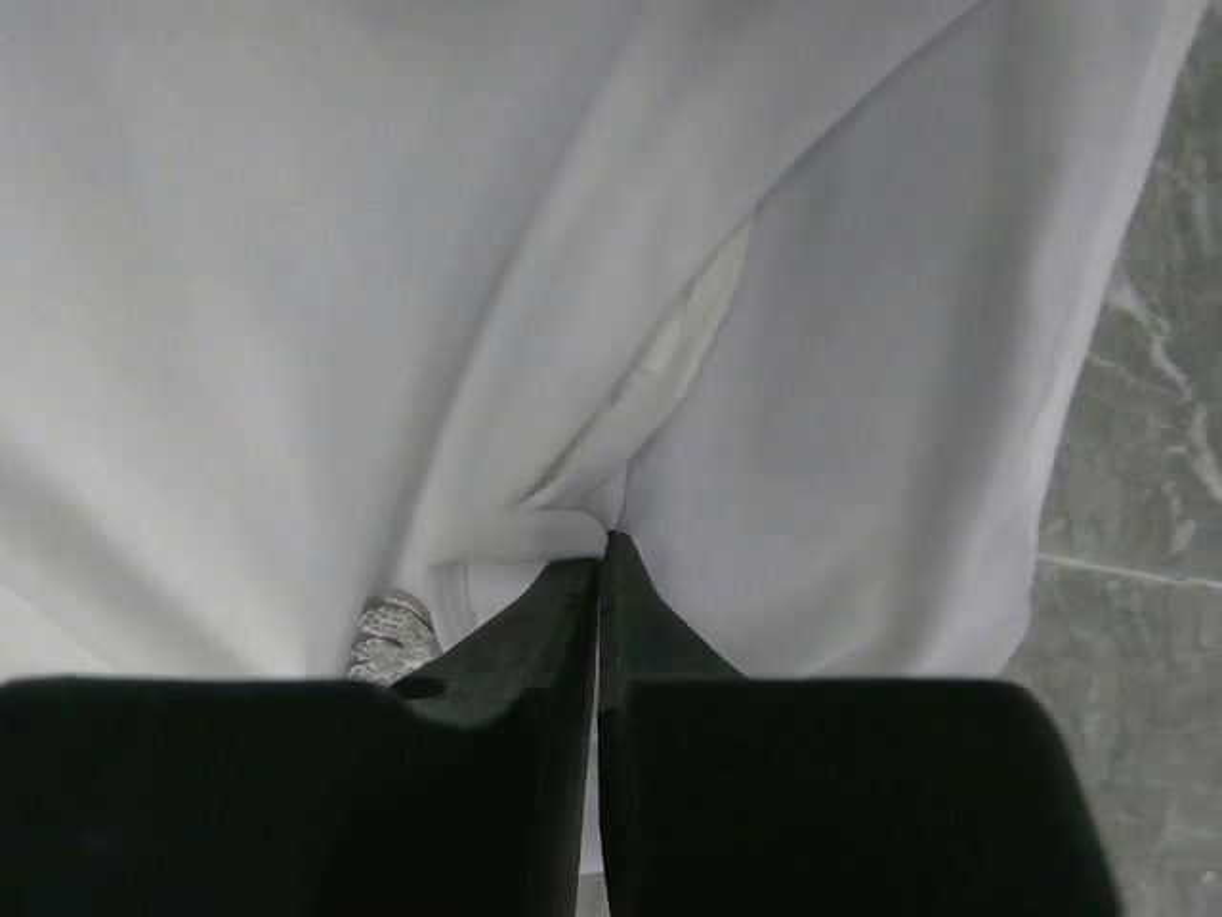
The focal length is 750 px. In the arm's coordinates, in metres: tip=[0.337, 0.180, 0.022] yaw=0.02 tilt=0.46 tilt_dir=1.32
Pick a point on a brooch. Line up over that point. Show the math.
Brooch: pixel (392, 633)
Spot straight below the gripper: (596, 534)
Error right in the picture ≈ -0.044 m
Error up in the picture ≈ -0.023 m
Picture right, in the arm's axes = (cos(yaw), sin(yaw)) = (cos(0.02), sin(0.02)) = (1.000, 0.020)
Picture up, in the arm's axes = (-sin(yaw), cos(yaw)) = (-0.020, 1.000)
Move = error right × picture right + error up × picture up = -0.044 × (1.000, 0.020) + (-0.023) × (-0.020, 1.000) = (-0.044, -0.024) m
Goal = tip + move = (0.337, 0.180) + (-0.044, -0.024) = (0.293, 0.156) m
Distance to move = √((-0.044)² + (-0.024)²) = 0.050 m
Lined up before moving (within 0.02 m)? 0.050 ≥ 0.02, so no
